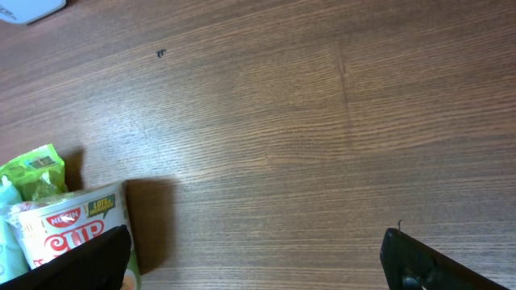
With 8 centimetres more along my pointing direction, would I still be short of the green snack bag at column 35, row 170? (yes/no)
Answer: yes
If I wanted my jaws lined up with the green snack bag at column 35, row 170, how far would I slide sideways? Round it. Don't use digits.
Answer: twenty-four centimetres to the left
